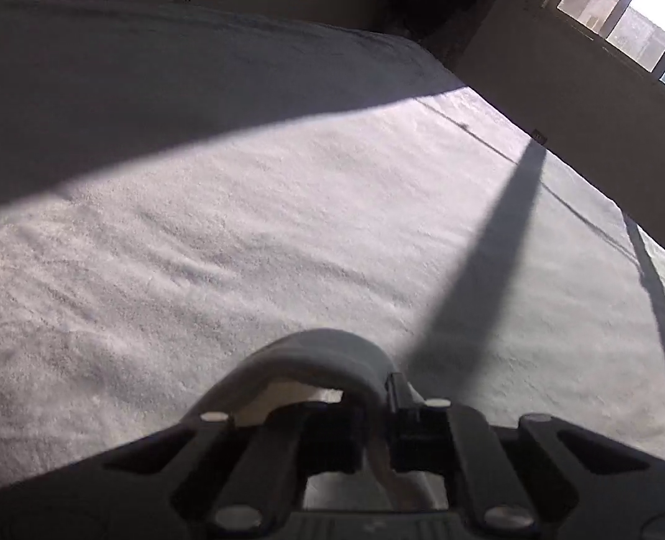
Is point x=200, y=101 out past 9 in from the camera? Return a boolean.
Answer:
true
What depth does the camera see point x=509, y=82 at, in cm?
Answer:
217.1 cm
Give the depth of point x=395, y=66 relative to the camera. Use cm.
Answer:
105.3 cm
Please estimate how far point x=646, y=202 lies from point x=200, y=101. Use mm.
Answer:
2285 mm
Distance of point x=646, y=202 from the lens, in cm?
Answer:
195.3 cm
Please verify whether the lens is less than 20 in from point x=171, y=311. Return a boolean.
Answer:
true
